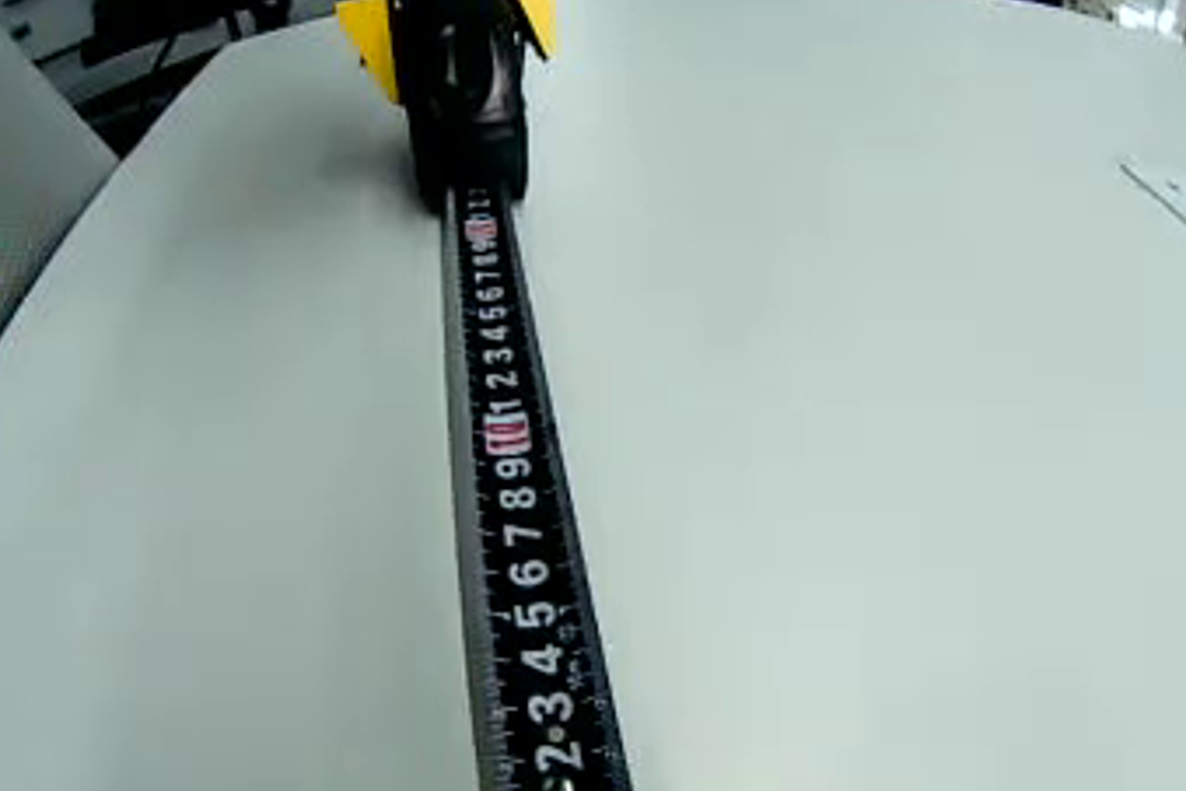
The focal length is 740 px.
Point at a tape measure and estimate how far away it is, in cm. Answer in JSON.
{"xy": [547, 729], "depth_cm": 12.4}
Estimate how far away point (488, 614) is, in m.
0.145
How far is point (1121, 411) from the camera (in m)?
0.187
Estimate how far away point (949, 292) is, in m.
0.226
